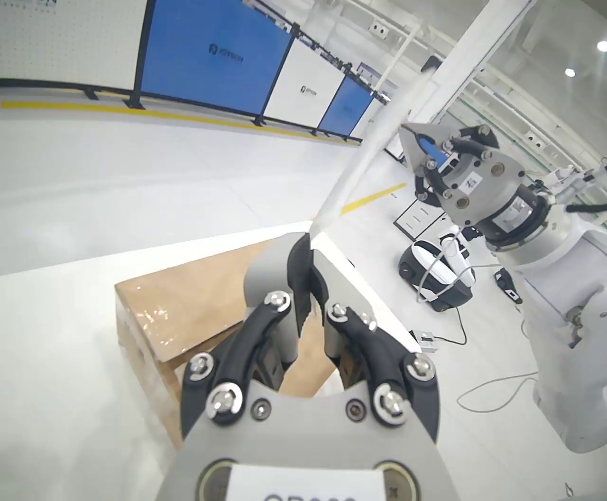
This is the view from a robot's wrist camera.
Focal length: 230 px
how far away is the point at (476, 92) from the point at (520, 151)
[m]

About 1.77 meters

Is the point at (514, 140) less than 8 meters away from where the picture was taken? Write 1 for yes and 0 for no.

1

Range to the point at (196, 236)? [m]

About 1.31 meters

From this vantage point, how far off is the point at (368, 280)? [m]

About 1.97 meters

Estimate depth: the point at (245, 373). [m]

About 0.07 meters

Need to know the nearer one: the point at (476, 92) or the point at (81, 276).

The point at (81, 276)

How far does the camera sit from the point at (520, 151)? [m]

About 5.11 meters

